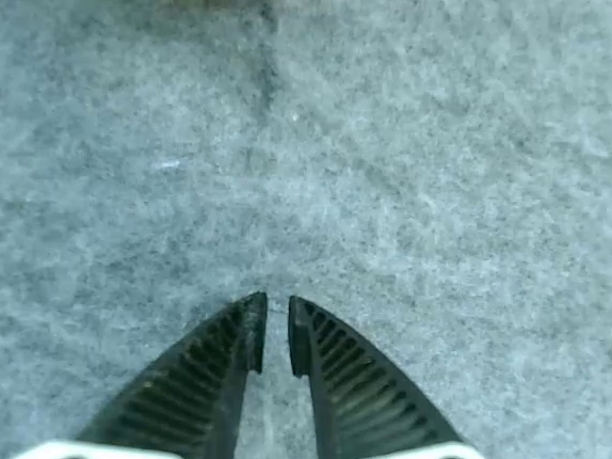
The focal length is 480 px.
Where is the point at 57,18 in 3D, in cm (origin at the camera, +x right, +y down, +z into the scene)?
(-7.0, -6.0, 13.6)

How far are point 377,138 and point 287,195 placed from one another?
1.25 inches

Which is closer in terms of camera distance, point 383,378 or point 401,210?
point 383,378

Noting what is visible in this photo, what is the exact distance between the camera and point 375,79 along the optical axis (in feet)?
0.46

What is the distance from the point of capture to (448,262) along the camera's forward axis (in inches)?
5.44

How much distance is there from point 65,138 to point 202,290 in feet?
0.18

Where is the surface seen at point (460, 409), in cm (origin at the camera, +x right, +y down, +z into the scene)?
(4.3, 5.0, 13.5)

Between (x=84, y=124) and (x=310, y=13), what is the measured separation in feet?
0.24

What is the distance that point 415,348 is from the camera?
0.14 metres

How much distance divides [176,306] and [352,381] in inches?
2.23

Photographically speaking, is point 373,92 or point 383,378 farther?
point 373,92

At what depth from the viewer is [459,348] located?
5.36 inches

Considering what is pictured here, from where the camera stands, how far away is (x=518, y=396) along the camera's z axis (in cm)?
13.6

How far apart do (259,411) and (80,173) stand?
0.08 metres

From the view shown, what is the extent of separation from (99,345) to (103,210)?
3.5 centimetres

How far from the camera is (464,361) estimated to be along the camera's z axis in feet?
0.45

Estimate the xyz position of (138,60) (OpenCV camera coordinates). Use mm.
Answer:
(-48, -48, 136)

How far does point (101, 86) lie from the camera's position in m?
0.13

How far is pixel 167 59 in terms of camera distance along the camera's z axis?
137mm

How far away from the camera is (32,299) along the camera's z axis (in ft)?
0.41

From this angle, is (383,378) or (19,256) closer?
(383,378)
